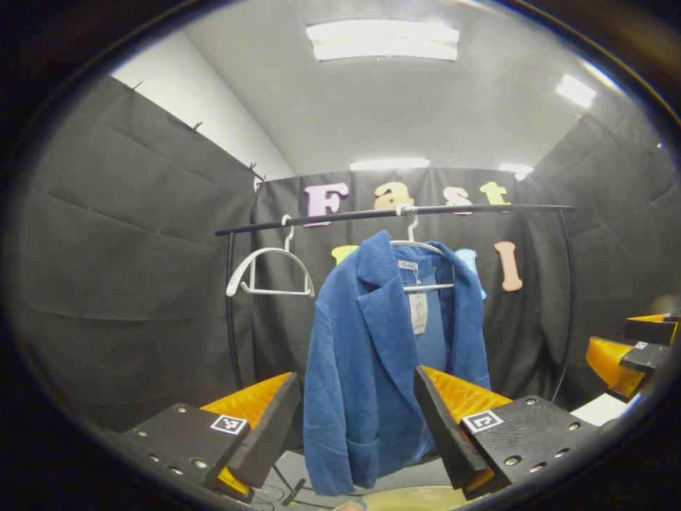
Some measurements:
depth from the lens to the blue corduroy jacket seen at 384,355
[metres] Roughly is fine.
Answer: 0.32 metres
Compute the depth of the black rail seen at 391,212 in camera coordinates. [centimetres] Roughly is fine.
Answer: 47 centimetres
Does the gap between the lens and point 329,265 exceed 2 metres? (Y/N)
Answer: N
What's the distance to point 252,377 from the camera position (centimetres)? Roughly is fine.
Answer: 89 centimetres
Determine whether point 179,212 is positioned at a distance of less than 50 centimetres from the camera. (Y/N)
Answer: N
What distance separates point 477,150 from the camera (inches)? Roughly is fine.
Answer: 89 inches
